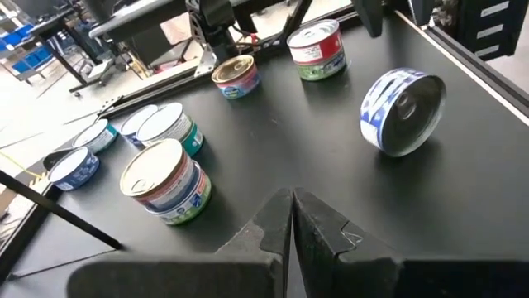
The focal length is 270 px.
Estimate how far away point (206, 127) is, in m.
0.48
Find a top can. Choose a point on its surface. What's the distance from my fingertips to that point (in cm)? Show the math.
Where the fingertips would meet: pixel (291, 198), depth ≈ 11.0 cm
Top can: pixel (235, 66), depth ≈ 51.8 cm
Ahead = object depth - fingertip depth = 51.8 - 11.0 = 40.8 cm
Right of the fingertips ≈ -7.0 cm
Down from the fingertips ≈ -18.3 cm
Total distance = √(ahead² + right² + down²) = √(40.8² + (-7.0)² + (-18.3)²) = 45.3 cm
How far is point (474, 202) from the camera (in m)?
0.23
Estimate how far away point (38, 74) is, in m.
5.02
